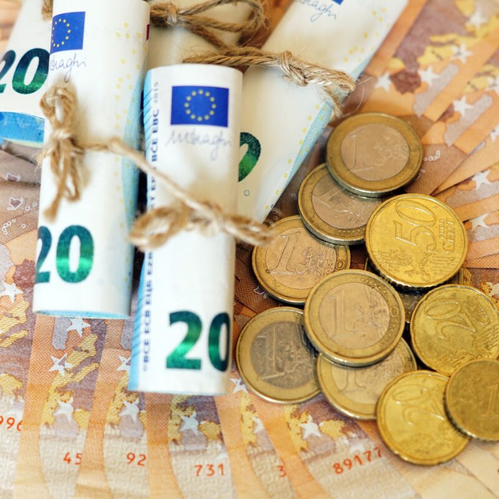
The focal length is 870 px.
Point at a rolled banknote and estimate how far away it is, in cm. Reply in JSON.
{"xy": [189, 256], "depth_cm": 18.7}
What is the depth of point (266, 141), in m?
0.21
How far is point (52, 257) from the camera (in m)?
0.19
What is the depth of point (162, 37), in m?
0.22
